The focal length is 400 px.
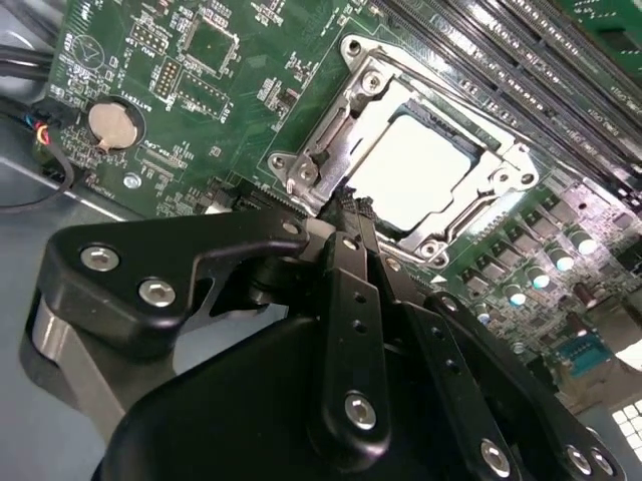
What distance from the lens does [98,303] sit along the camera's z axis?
6.4cm

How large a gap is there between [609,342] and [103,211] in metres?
0.26

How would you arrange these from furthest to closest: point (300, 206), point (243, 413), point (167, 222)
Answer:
point (300, 206) > point (167, 222) > point (243, 413)

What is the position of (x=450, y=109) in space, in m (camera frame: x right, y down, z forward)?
(0.052, -0.051, 0.156)

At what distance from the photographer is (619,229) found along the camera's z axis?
185 millimetres

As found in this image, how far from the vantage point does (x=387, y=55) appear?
0.479 feet

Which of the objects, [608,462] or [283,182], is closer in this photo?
[608,462]

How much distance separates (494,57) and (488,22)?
12mm

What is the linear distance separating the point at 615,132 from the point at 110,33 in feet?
0.66

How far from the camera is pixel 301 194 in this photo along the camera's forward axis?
17.9 cm

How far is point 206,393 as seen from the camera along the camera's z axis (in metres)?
0.06

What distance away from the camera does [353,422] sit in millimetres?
60

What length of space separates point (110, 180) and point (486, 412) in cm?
18.0

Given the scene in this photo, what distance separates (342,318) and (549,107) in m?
0.13

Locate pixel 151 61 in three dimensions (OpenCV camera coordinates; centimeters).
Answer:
(-6.5, -6.9, 15.4)

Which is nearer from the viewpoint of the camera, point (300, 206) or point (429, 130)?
point (429, 130)

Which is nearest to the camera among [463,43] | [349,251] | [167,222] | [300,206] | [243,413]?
[243,413]

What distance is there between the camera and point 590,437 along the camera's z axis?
0.08m

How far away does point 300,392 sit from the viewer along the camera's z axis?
0.07 m

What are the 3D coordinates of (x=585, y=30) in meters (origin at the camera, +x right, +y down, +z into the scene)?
(0.092, -0.072, 0.135)

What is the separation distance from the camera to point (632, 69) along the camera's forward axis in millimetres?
141

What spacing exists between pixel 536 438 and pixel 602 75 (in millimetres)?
136

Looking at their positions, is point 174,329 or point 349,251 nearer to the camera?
point 174,329
